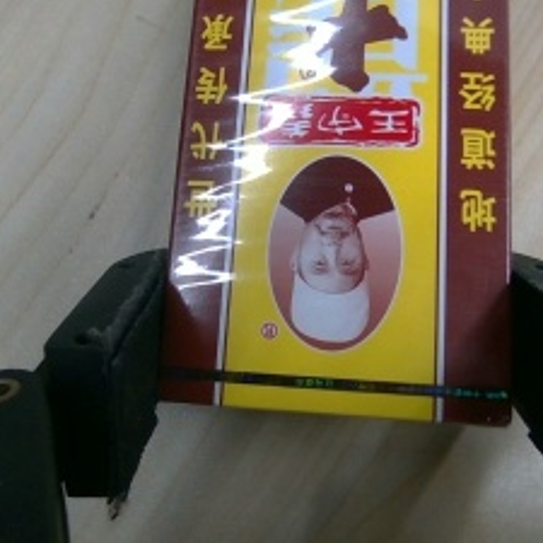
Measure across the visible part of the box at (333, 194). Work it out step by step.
Real span ≈ 5.5 cm
Edges: (177, 194), (508, 194)
Span in the image = 508 − 177 = 331 px
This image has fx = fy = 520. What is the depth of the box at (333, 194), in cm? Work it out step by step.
Distance from the camera = focal length × real span ÷ span in the image = 520 × 5.5 ÷ 331 = 8.6 cm
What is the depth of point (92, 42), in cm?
12.9
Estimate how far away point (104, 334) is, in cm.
6.9
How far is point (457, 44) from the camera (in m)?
0.088
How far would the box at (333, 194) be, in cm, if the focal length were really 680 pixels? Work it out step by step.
Distance from the camera = focal length × real span ÷ span in the image = 680 × 5.5 ÷ 331 = 11.3 cm
